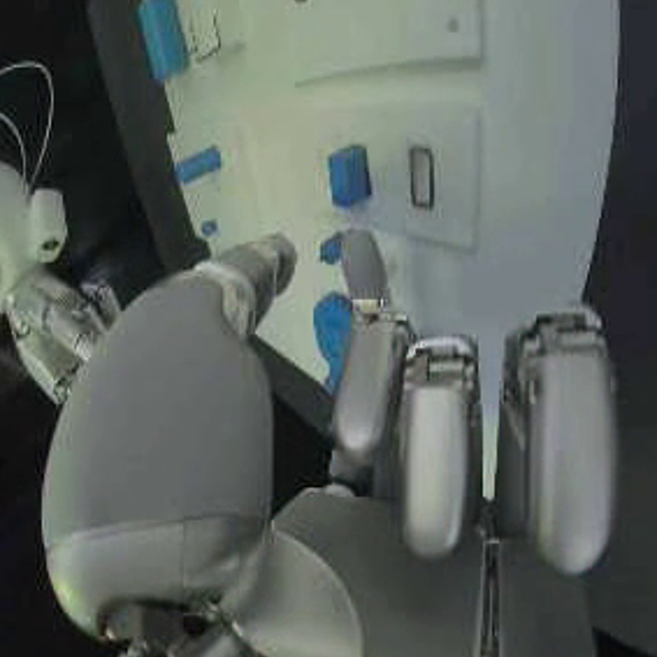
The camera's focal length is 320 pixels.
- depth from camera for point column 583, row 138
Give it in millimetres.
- Estimated at 83 mm.
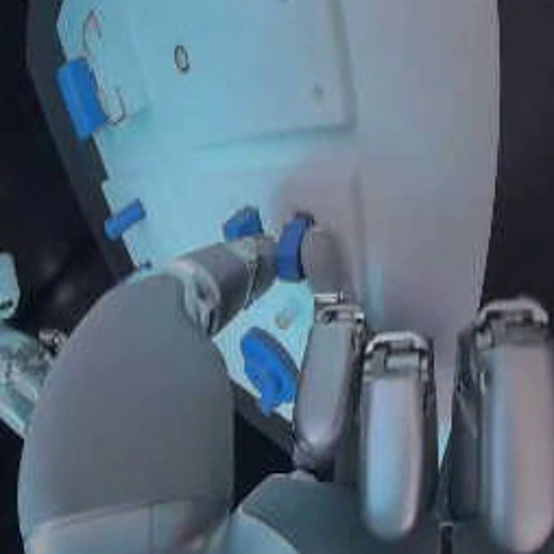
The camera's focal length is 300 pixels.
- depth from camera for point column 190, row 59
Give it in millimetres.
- Estimated at 134 mm.
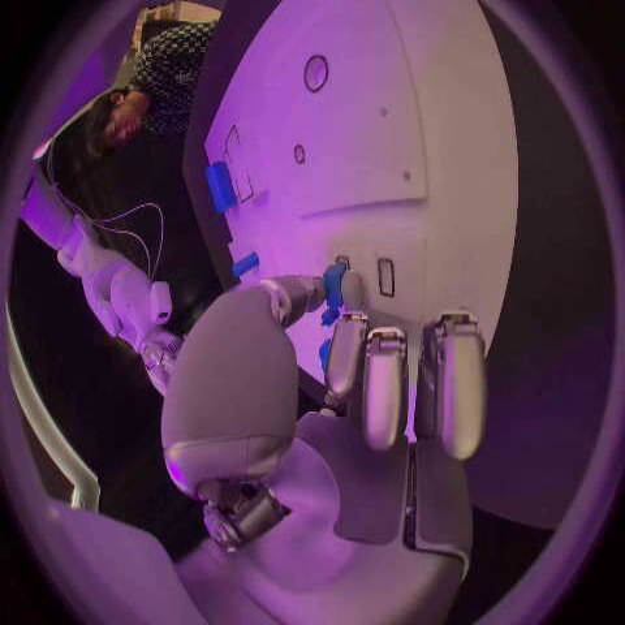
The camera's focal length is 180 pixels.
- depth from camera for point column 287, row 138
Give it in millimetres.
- Estimated at 118 mm.
